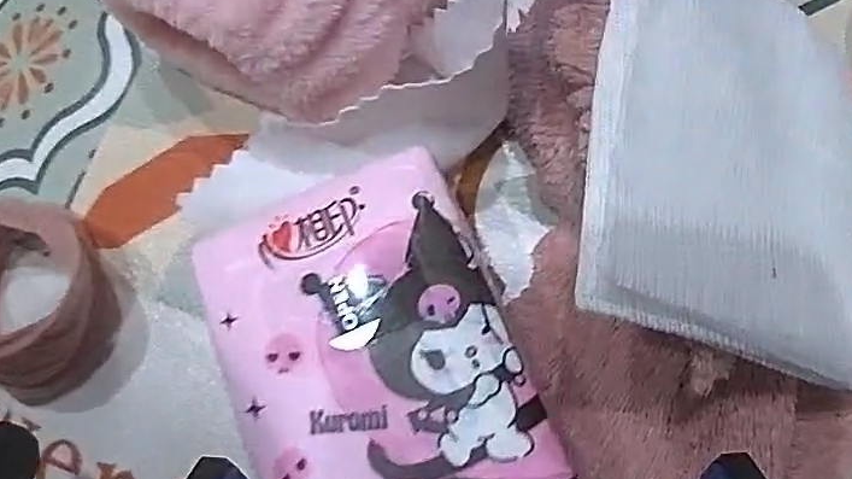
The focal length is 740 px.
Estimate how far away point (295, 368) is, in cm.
12.3
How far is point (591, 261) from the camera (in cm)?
10.9
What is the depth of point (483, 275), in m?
0.125
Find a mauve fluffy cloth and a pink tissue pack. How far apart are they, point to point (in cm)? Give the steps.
Mauve fluffy cloth: at (653, 473), depth ≈ 13.7 cm
Pink tissue pack: at (393, 389), depth ≈ 11.9 cm
Gap in the image plane ≈ 5.2 cm
Depth gap = 13.7 - 11.9 = 1.8 cm
Straight-line distance = sqrt(gap in the image plane^2 + depth gap^2) = sqrt(5.2^2 + 1.8^2) = 5.5 cm
